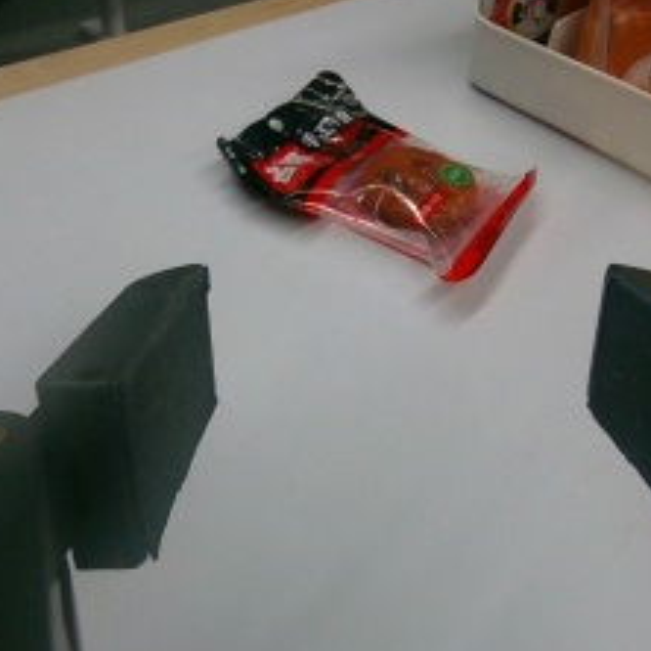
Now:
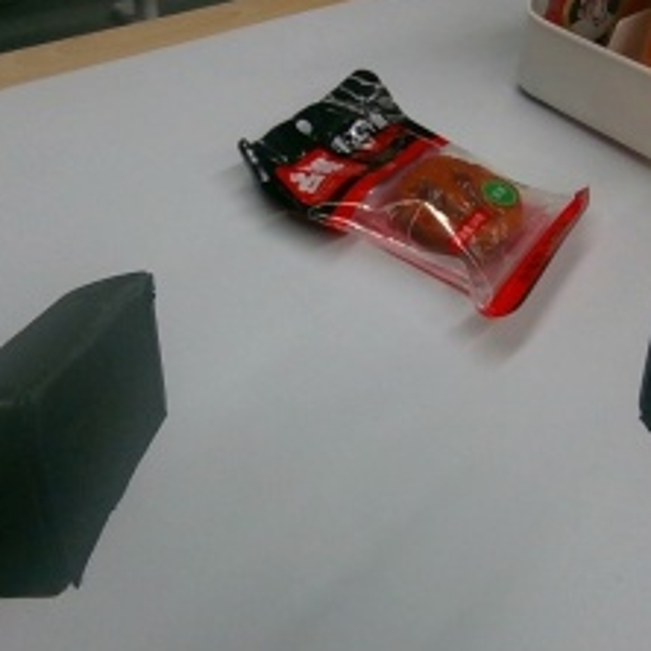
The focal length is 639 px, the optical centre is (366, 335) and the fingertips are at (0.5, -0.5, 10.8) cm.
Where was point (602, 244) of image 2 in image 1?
[551, 218]
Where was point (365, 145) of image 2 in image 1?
[332, 139]
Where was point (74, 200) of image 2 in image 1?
[72, 200]
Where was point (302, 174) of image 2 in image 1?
[276, 166]
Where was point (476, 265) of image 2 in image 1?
[437, 239]
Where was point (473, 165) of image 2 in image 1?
[431, 153]
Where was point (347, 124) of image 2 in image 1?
[315, 121]
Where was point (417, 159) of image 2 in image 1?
[381, 149]
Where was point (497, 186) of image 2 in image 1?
[452, 169]
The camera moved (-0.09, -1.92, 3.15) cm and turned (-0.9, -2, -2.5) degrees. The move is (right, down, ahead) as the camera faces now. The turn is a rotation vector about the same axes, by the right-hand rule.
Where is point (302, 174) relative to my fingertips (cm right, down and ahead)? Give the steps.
Same point in image 1: (276, 166)
Lens distortion: small
Corrected for the turn = (276, 166) rotated by (0.9, 2, 2.5) degrees = (306, 153)
Disparity in y = 153 - 174 = -21 px
Pixels from centre = 153 - 335 = -182 px
Depth = (focal length * move down - pixels from centre * move ahead) / disparity = (639 * (-1.92) - (-182) * 3.15) / (-21) = (-1226.88 - (-573.3)) / (-21) = -653.58 / (-21) = 31.1 cm
Right of the camera = (x - centre x) * depth / focal length = (302 - 366) * 31.1 / 639 = -3.1 cm
Down from the camera = (y - centre y) * depth / focal length = (174 - 335) * 31.1 / 639 = -7.8 cm
From the fingertips = (right, down, depth) - fingertips = (-3.1, -7.8, 31.1) - (0.5, -0.5, 10.8) = (-3.6, -7.3, 20.3) cm
Would the fingertips close on that exact spot? no
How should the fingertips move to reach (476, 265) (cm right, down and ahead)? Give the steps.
Same point in image 1: (437, 239)
Lens distortion: small
Corrected for the turn = (437, 239) rotated by (0.9, 2, 2.5) degrees = (464, 232)
Disparity in y = 232 - 265 = -33 px
Pixels from centre = 232 - 335 = -103 px
Depth = (focal length * move down - pixels from centre * move ahead) / disparity = (639 * (-1.92) - (-103) * 3.15) / (-33) = (-1226.88 - (-324.45)) / (-33) = -902.43 / (-33) = 27.3 cm
Right of the camera = (x - centre x) * depth / focal length = (476 - 366) * 27.3 / 639 = 4.7 cm
Down from the camera = (y - centre y) * depth / focal length = (265 - 335) * 27.3 / 639 = -3.0 cm
From the fingertips = (right, down, depth) - fingertips = (4.7, -3.0, 27.3) - (0.5, -0.5, 10.8) = (4.2, -2.5, 16.5) cm
Would the fingertips close on that exact spot? no
